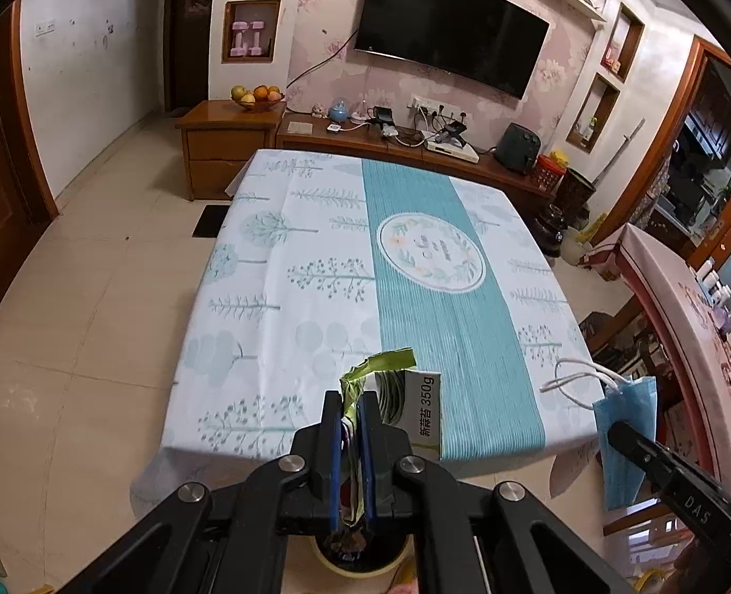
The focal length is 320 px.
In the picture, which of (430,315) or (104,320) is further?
(104,320)

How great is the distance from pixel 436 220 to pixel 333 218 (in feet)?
0.69

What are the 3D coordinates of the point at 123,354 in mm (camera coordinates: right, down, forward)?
(-880, 196, 923)

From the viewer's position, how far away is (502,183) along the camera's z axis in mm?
1759

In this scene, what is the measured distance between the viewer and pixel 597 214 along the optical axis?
194.5cm

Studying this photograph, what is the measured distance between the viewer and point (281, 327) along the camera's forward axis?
38.9 centimetres

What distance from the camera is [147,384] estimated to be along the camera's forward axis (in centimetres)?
88.4

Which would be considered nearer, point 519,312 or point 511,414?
point 511,414

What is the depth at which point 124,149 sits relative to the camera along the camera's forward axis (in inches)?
73.08

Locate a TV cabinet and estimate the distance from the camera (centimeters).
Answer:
[394,148], 158.7 centimeters

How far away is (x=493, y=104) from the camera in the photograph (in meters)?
1.73

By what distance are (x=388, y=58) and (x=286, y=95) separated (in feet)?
2.12

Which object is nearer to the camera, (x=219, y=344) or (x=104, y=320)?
(x=219, y=344)

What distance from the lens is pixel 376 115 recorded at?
1.63 metres

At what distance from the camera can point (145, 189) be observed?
61.18 inches

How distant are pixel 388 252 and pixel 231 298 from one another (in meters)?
0.26

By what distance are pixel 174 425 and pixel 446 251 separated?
0.50m

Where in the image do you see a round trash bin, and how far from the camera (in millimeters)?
[372,558], 630 millimeters

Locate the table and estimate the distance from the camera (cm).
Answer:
(293,281), 44.1 cm

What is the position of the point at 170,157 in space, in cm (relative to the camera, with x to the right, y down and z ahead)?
(-135.5, -102.7, 182.8)
